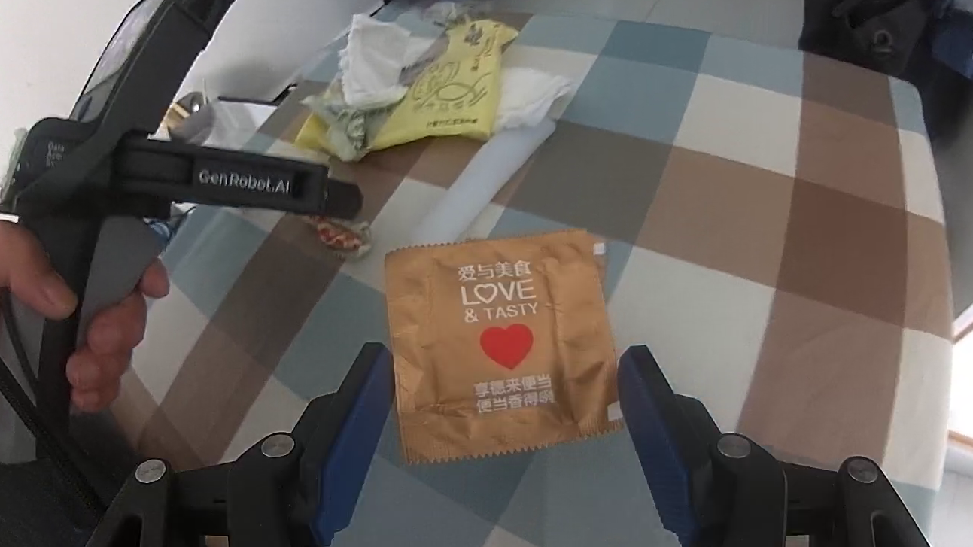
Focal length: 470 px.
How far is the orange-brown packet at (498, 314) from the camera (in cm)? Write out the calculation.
Real size ≈ 5.8 cm
Opposite edges: (490, 239), (513, 450)
Apparent size = √((513 − 490)² + (450 − 239)²) = 212 px
Distance = focal length × real size / apparent size = 470 × 5.8 / 212 = 12.9 cm
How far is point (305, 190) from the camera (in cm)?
16.2
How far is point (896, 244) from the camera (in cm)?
15.6
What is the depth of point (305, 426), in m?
0.079
